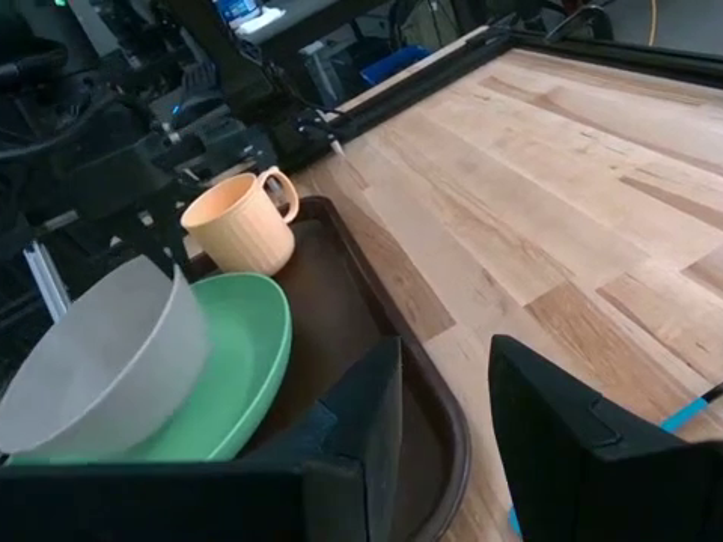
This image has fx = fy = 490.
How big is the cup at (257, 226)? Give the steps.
Real size ~ 11.0 cm
Edge pixels: (219, 184), (286, 259)
Apparent size = sqrt((286 - 219)**2 + (259 - 184)**2) = 101 px
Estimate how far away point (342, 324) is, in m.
0.409
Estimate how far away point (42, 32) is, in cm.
27.7
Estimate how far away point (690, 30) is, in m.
2.611
